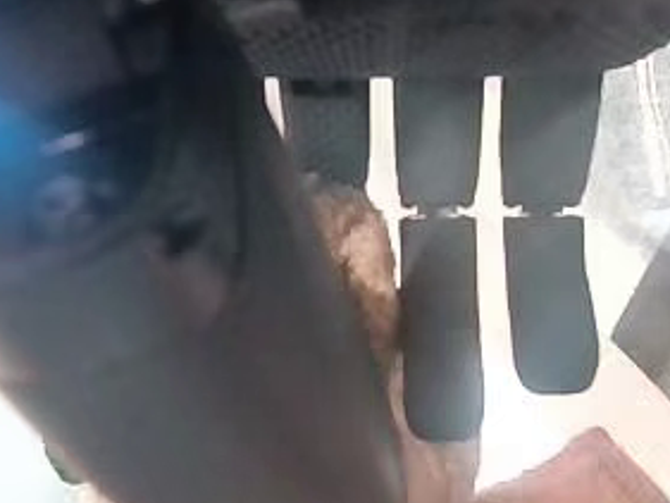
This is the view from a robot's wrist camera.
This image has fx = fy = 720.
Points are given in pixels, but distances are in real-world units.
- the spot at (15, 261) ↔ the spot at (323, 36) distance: 3.5 cm
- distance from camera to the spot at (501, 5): 6.2 cm
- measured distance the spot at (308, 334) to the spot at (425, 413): 4.4 cm
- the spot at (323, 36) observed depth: 6.9 cm
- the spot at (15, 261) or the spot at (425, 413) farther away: the spot at (425, 413)
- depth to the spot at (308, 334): 6.5 cm
